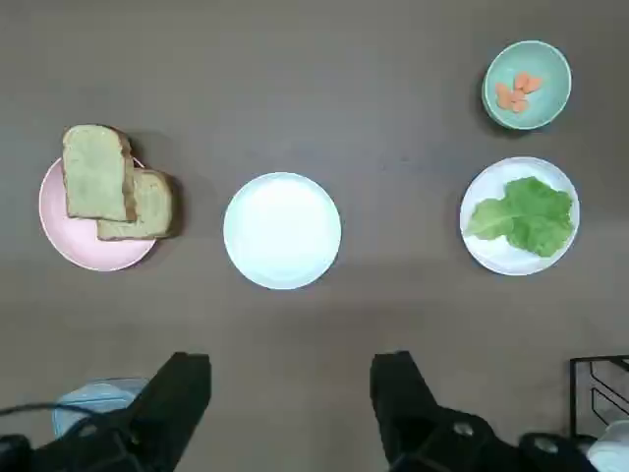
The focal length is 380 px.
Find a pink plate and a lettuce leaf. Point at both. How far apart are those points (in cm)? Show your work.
Pink plate: at (59, 237), depth ≈ 60.7 cm
Lettuce leaf: at (526, 212), depth ≈ 58.9 cm
Difference in the image plane ≈ 74.2 cm
Depth difference = 60.7 − 58.9 = 1.8 cm
Total distance = √(difference in the image plane² + depth difference²) = √(74.2² + 1.8²) = 74.2 cm
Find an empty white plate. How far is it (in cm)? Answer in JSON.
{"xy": [282, 231], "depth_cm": 61.1}
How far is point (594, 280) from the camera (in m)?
0.613
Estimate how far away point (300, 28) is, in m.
0.580
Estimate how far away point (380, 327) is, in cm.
63.3
